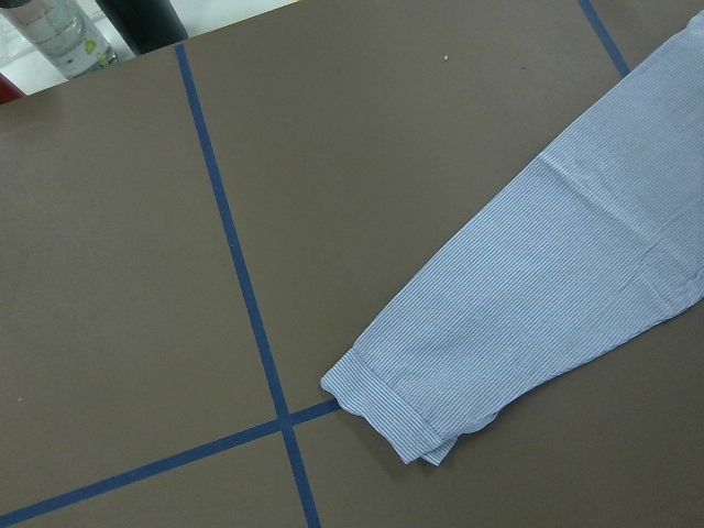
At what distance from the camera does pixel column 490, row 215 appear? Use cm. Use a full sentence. Pixel column 490, row 215 lies at roughly 46.1 centimeters from the camera.
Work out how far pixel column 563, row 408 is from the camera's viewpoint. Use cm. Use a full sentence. The distance between the lens and pixel column 563, row 408 is 41.5 centimeters.
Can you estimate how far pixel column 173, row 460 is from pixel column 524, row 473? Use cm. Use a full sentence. Pixel column 173, row 460 lies at a distance from pixel column 524, row 473 of about 28.7 centimeters.
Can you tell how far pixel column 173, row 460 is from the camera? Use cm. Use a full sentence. From where the picture was taken, pixel column 173, row 460 is about 42.8 centimeters away.
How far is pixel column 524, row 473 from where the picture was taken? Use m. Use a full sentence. From the lens, pixel column 524, row 473 is about 0.405 meters away.
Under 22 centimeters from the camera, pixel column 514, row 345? No.
